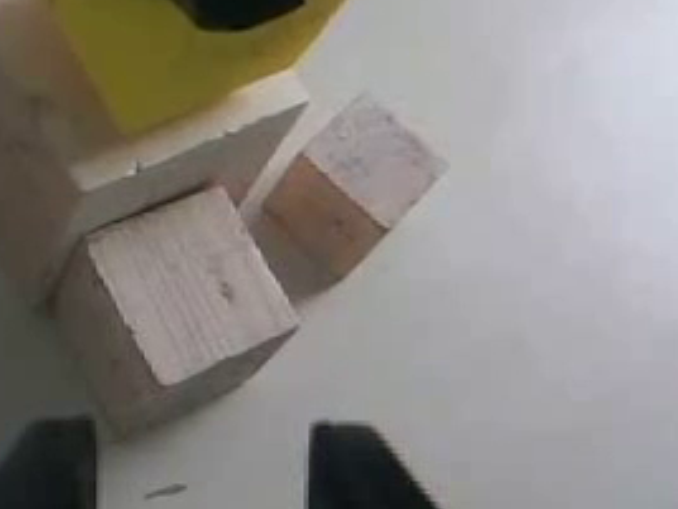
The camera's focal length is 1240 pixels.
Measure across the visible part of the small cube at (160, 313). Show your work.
Real size ≈ 6.8 cm
Opposite edges: (75, 356), (265, 261)
Apparent size = √((265 - 75)² + (356 - 261)²) = 212 px
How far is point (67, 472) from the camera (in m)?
0.102
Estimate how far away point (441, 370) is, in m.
0.429
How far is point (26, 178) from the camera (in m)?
0.358
